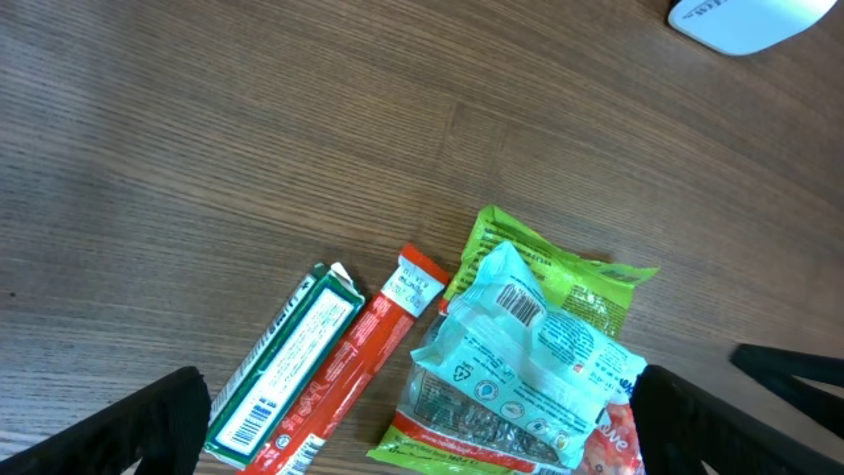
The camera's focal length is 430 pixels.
If the image is turned a quarter turn counterclockwise, does the barcode located at (517, 301) end up lower or higher than the packet located at (367, 343)?
A) higher B) lower
-> A)
If the packet located at (367, 343) and the barcode located at (517, 301) were packed into a tray keeping their left-to-right order from the photo, which end would the packet located at (367, 343) go in, right or left?
A) left B) right
-> A)
